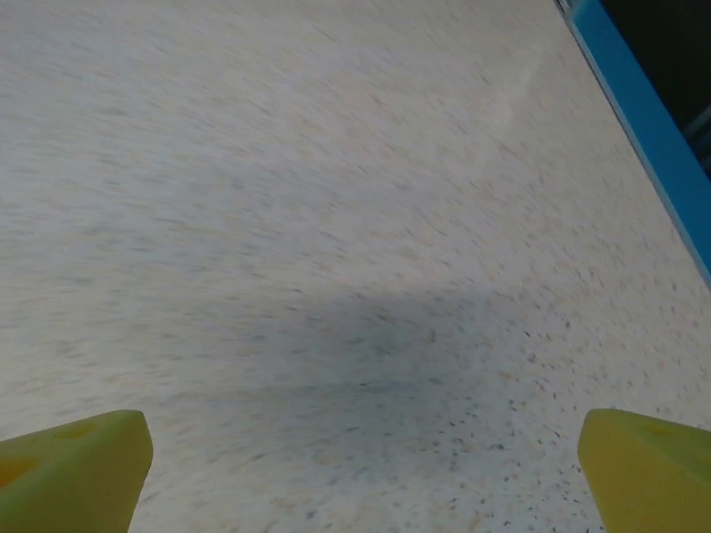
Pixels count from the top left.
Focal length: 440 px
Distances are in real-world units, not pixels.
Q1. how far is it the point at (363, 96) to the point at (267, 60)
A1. about 0.082 m

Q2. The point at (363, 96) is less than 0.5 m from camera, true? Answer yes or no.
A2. yes

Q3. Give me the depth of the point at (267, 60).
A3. about 0.340 m

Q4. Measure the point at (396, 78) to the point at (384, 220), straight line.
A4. about 0.144 m

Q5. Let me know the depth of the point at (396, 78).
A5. about 0.353 m

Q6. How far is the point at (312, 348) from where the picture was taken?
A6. about 0.232 m

